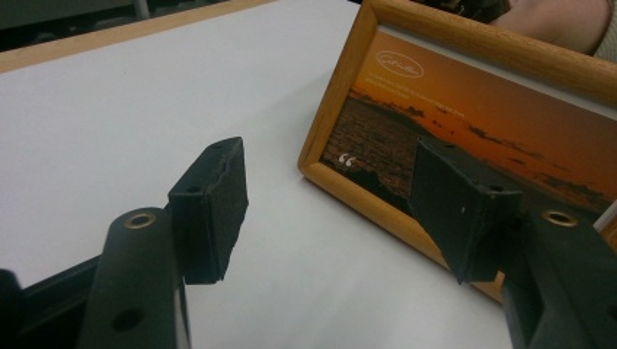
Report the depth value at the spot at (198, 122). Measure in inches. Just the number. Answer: 10
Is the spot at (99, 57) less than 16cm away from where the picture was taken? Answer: Nope.
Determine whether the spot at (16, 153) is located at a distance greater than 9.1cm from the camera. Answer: Yep.
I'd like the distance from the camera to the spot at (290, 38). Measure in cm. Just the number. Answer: 42
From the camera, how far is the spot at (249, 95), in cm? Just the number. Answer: 31
